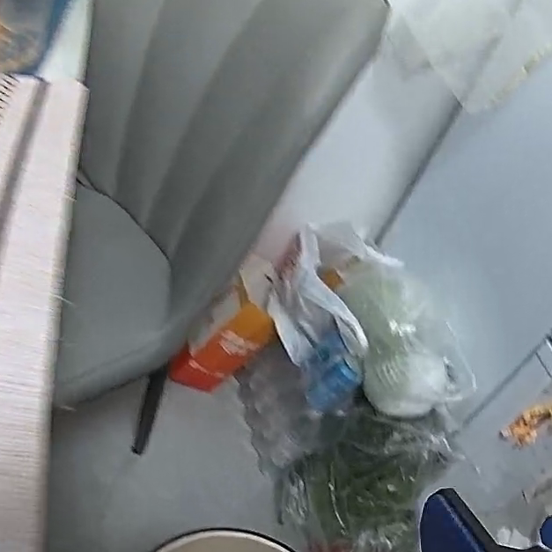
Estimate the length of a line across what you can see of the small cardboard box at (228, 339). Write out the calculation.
Real span ≈ 28.3 cm
Endpoints: (191, 387), (271, 285)
Apparent span = √((271 - 191)² + (387 - 285)²) = 130 px
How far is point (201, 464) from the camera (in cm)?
108.3
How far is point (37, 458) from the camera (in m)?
0.192
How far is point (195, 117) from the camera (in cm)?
70.6
